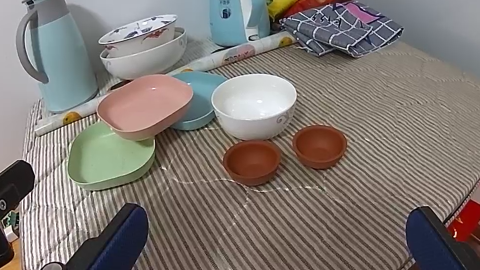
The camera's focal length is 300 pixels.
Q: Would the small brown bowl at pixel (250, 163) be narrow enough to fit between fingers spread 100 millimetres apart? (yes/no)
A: yes
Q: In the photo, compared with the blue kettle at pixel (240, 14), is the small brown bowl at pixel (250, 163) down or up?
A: down
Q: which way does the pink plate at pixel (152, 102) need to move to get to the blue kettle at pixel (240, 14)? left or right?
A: right
